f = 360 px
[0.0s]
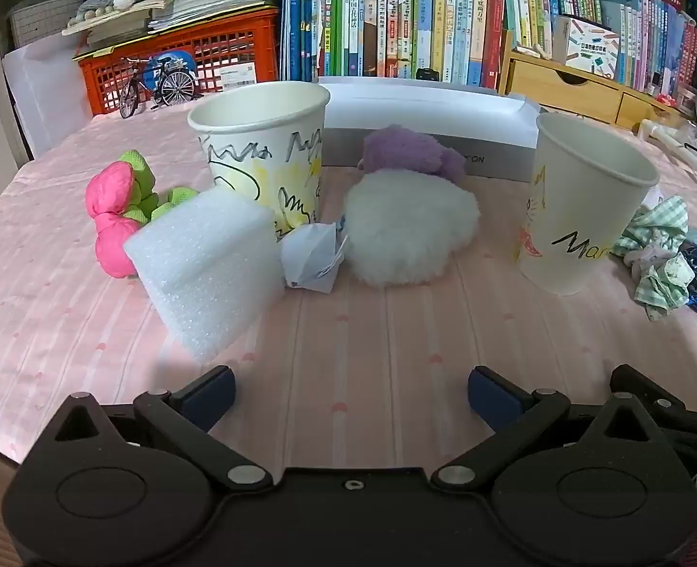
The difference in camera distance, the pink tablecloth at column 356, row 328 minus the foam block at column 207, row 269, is thirty-seven millimetres.
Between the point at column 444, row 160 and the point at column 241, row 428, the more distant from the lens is the point at column 444, row 160.
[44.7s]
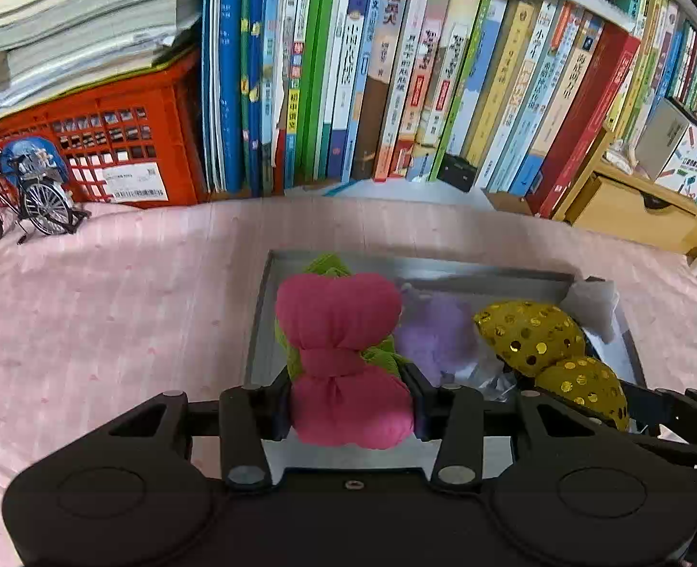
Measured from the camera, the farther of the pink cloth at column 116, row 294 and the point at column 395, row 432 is the pink cloth at column 116, row 294.
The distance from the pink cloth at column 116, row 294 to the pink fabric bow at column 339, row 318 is two hundred fourteen millimetres.
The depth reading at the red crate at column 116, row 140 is two hundred twenty-nine millimetres.
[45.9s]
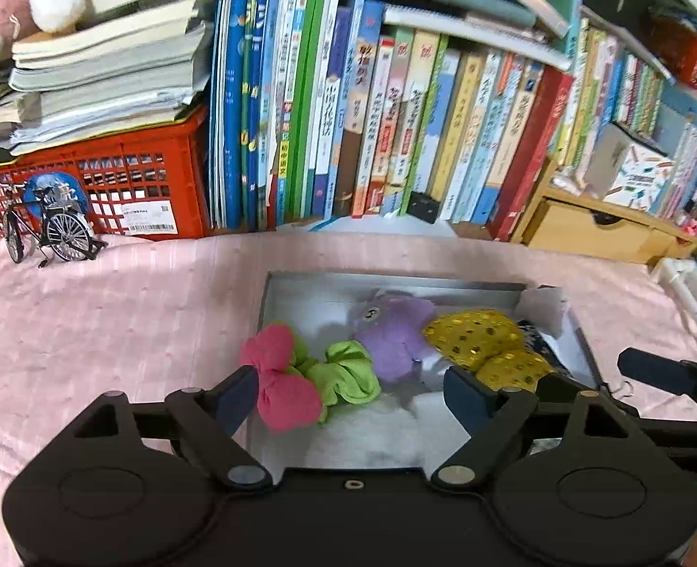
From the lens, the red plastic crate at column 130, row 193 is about three hundred three millimetres away.
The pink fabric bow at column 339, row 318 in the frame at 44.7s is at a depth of one hundred fourteen millimetres.
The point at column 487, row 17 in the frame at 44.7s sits two hundred twenty millimetres from the camera.
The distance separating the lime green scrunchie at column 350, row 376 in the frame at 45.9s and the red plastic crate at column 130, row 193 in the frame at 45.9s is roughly two hundred seventy-eight millimetres.
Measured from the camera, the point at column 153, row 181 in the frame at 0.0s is two hundred seven millimetres away.
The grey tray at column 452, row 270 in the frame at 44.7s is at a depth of two hundred fifty-six millimetres.
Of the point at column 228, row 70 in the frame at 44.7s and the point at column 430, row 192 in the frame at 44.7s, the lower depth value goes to the point at column 228, row 70 in the frame at 44.7s.
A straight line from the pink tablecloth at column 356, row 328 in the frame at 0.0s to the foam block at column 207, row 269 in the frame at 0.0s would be seventy-five millimetres long.
